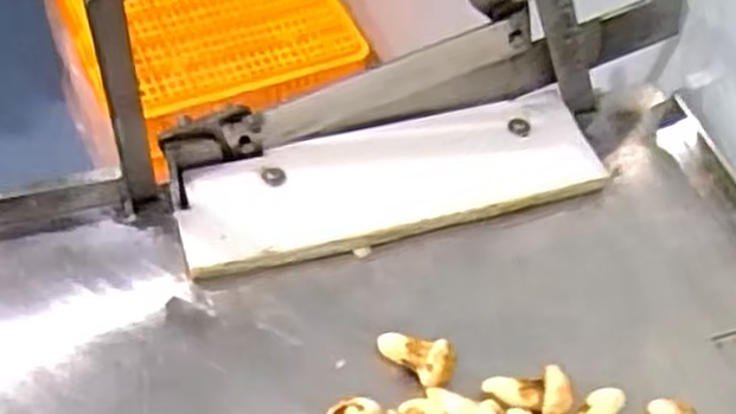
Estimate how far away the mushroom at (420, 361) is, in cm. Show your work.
Opposite edges: (376, 349), (455, 359)
Physical span ≈ 5.2 cm
Span in the image = √((455 - 376)² + (359 - 349)²) = 80 px
Focal length ≈ 920 px
Distance = focal length · physical span / span in the image = 920 · 5.2 / 80 = 59.8 cm
